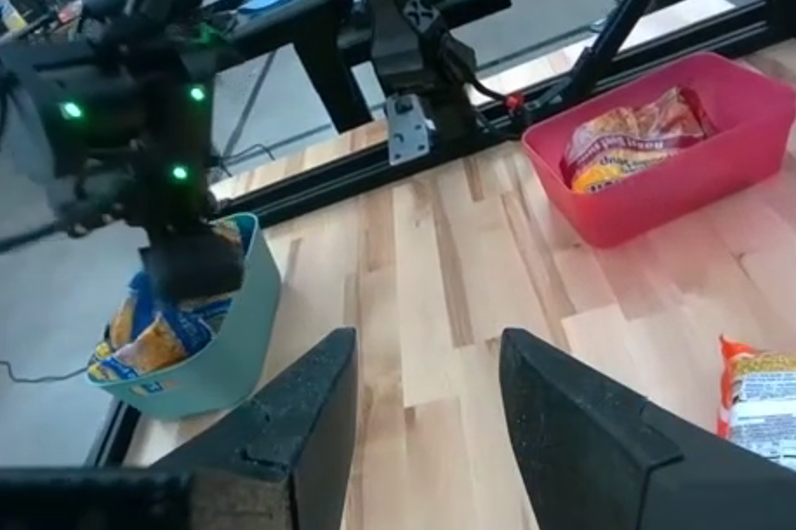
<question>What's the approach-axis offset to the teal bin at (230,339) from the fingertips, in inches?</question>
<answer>12.7 in ahead.</answer>
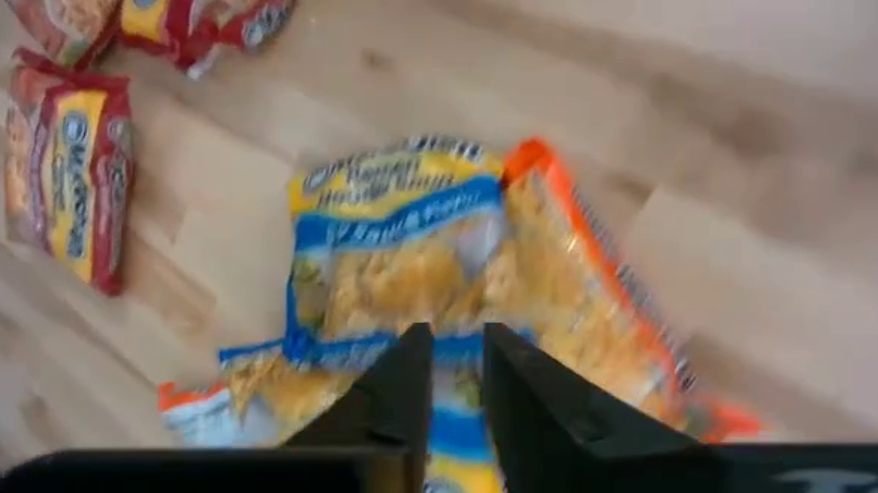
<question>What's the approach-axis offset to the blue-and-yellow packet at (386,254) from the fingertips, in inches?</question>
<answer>3.7 in ahead.</answer>
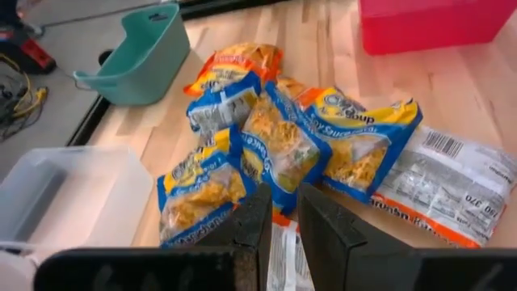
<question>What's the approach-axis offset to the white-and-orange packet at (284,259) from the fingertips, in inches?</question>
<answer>3.3 in ahead.</answer>
